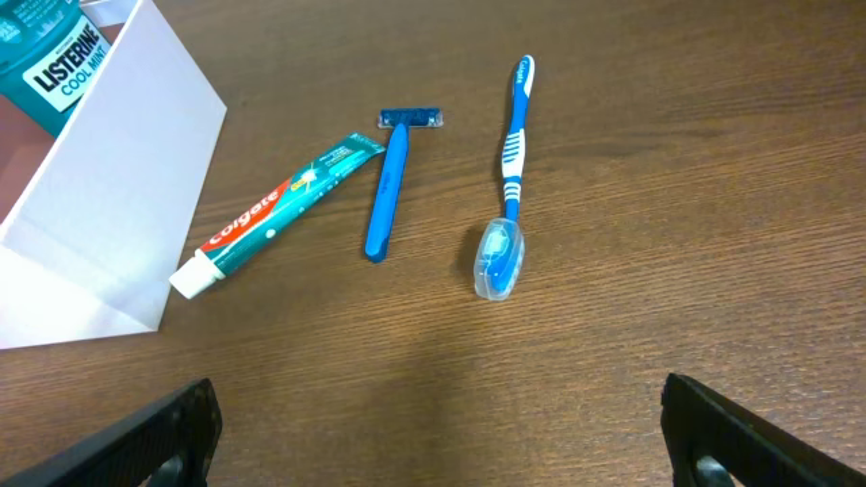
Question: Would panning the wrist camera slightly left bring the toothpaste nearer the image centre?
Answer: yes

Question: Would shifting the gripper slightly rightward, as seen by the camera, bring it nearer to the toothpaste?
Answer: no

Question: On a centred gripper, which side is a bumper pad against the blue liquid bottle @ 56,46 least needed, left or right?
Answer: right

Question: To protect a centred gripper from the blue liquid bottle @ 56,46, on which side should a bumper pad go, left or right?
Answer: left

